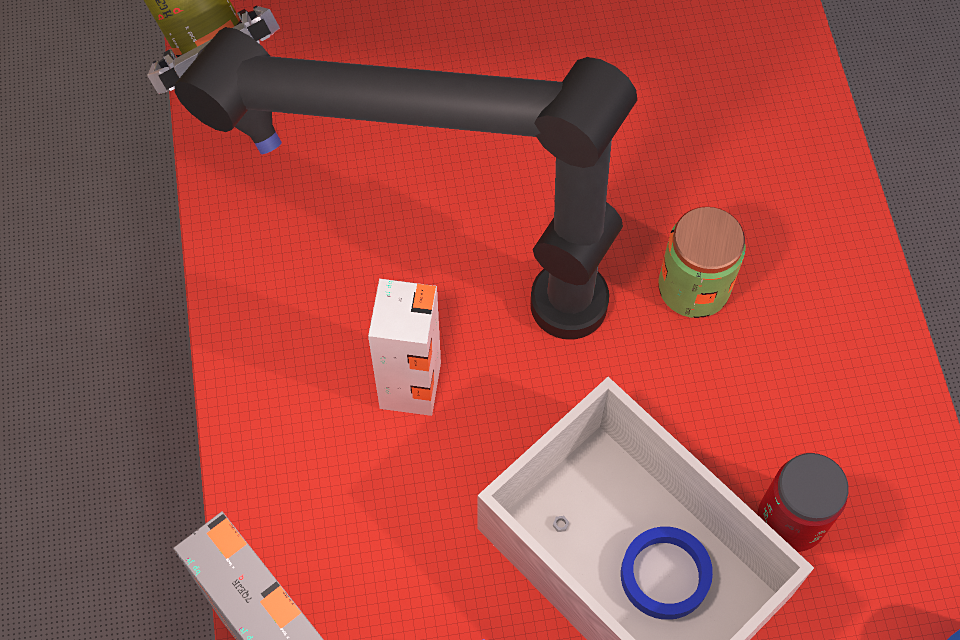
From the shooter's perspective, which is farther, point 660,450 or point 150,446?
point 150,446

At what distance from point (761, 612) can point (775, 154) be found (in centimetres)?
64.6

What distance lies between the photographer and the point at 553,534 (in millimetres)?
1632

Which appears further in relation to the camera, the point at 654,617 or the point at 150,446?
the point at 150,446

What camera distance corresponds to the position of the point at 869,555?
64.01 inches

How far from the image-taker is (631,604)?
1.598 metres

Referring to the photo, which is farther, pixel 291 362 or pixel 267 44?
pixel 267 44

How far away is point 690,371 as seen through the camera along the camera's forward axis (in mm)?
1722

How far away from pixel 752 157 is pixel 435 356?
0.522 m

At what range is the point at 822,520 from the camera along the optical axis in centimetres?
152.8

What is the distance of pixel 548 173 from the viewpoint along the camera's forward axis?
1.840 metres

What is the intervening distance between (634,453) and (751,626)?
26.6 centimetres

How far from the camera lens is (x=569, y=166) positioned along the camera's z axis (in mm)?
1428

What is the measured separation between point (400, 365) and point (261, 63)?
1.185 ft

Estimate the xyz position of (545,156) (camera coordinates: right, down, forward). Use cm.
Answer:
(8.5, -21.1, 185.1)

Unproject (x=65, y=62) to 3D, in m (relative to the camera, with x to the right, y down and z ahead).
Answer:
(-0.855, -0.531, 2.953)

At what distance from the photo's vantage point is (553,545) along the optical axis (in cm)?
162.6
